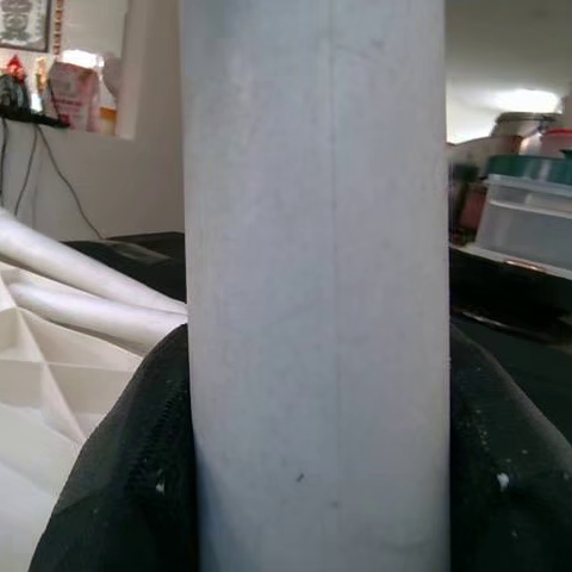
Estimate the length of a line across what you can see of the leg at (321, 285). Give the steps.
Real span ≈ 3.6 cm
Edge pixels: (188, 287), (447, 284)
Span in pixels = sqrt((447 - 188)^2 + (287 - 284)^2) = 259 px
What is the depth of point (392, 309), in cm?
6.0
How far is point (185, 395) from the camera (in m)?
0.07
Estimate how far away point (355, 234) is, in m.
0.06
